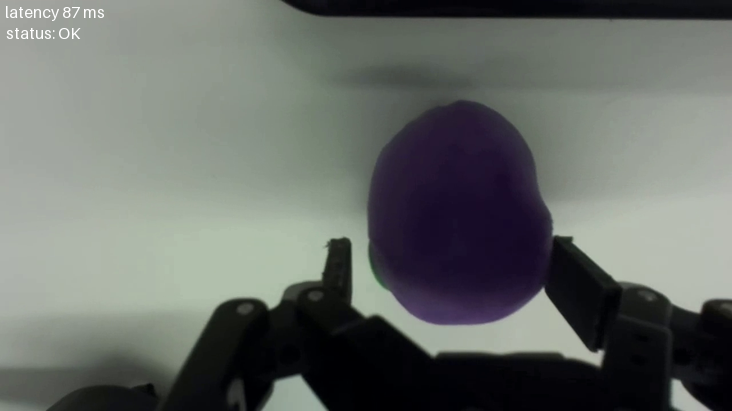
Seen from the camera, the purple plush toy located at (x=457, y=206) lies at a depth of 13 centimeters.
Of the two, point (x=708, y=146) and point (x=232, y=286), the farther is point (x=232, y=286).
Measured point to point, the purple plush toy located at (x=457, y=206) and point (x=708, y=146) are 13 centimeters apart.
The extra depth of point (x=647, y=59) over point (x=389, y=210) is 3 centimeters.
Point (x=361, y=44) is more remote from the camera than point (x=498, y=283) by 5 centimeters.
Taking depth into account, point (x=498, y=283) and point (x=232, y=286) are 14 centimeters apart.
